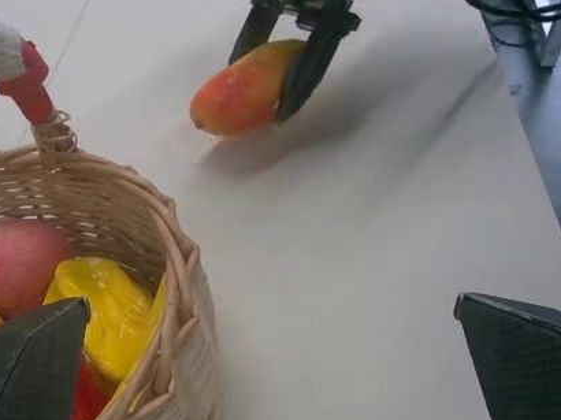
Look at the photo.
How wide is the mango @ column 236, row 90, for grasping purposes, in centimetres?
Roughly 4.6 centimetres.
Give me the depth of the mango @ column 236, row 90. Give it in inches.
About 14.1 inches from the camera.
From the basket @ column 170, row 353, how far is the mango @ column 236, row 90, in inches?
~9.3 inches
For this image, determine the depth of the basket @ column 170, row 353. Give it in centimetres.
Roughly 17.6 centimetres.
